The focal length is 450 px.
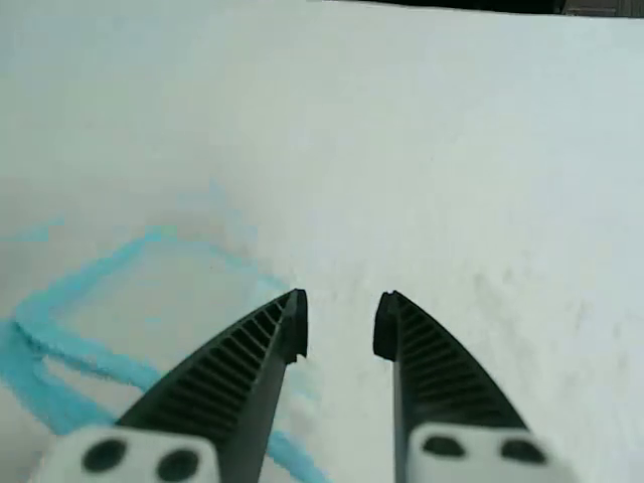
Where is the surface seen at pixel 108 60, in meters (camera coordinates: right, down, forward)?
(-0.234, -0.190, 0.478)

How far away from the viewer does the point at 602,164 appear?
35.4 centimetres

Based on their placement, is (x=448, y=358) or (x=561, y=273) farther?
(x=561, y=273)

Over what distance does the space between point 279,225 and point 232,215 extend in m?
0.044

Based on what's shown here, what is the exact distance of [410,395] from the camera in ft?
0.302

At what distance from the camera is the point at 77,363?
0.377 m

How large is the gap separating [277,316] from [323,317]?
237mm

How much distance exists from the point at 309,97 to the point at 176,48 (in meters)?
0.159

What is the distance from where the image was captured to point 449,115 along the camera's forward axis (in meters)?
0.390

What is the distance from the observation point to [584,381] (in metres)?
0.310

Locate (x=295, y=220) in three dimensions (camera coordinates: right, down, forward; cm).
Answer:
(-3.0, -1.8, 38.3)

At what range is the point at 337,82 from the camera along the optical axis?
1.380ft

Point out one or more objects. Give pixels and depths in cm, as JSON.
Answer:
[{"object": "pouch", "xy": [96, 270], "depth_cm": 40.1}]

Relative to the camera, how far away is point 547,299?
0.330m

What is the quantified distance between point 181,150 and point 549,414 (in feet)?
1.216

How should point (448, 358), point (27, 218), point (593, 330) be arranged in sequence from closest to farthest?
point (448, 358)
point (593, 330)
point (27, 218)

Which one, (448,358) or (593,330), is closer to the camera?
(448,358)

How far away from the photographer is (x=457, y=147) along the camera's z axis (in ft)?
1.246
